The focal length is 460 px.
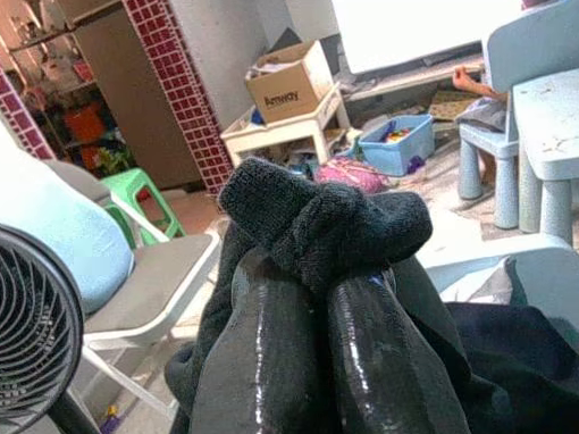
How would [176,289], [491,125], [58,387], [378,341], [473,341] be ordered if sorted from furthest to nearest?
[491,125]
[176,289]
[58,387]
[473,341]
[378,341]

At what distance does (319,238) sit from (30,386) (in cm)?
55.3

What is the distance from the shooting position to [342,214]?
0.075 meters

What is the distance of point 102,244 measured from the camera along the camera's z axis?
3.606 feet

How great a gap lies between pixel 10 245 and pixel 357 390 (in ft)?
1.675

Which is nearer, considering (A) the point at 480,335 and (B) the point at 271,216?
(B) the point at 271,216

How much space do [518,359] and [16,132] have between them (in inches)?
49.86

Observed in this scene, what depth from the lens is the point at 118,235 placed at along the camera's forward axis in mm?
1148

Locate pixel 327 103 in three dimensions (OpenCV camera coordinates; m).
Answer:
(0.160, -0.479, 1.987)

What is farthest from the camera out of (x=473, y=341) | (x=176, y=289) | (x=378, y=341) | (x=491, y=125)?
(x=491, y=125)

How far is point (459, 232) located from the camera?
149.6 centimetres

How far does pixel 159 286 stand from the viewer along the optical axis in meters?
1.034

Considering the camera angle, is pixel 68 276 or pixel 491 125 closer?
pixel 68 276

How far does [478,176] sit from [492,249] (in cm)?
129.2

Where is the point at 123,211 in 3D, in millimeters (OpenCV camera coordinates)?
(-453, -14, 1245)

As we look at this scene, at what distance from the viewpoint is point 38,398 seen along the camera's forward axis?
0.504 m

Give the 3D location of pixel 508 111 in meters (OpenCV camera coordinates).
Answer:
(0.598, -0.287, 1.286)

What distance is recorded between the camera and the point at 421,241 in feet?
0.285

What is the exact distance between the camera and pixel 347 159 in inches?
74.93

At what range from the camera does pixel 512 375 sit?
0.997 ft

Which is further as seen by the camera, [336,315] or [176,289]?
[176,289]

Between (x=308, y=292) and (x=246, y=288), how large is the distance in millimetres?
10

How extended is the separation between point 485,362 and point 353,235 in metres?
0.289
